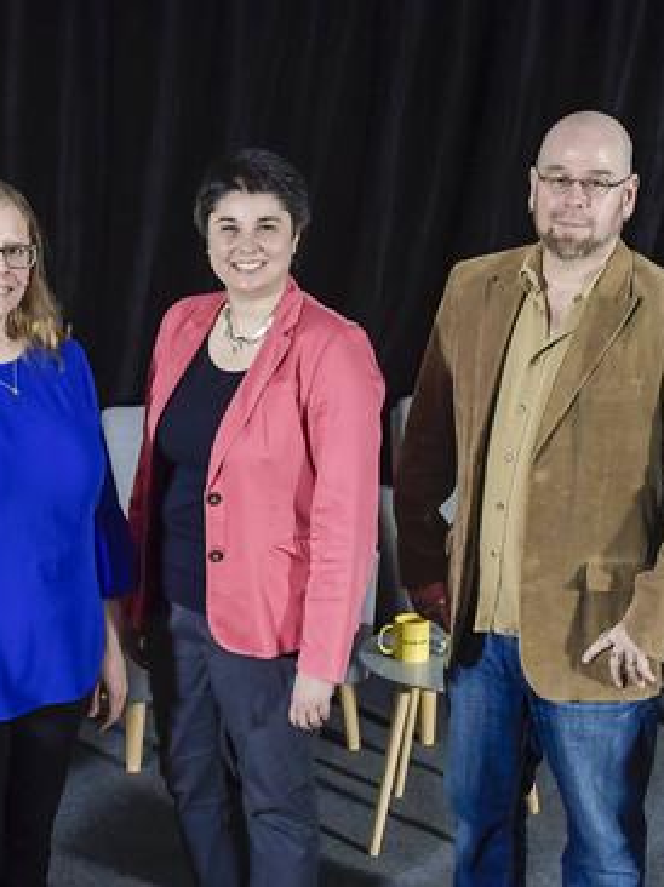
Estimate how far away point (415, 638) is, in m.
3.139
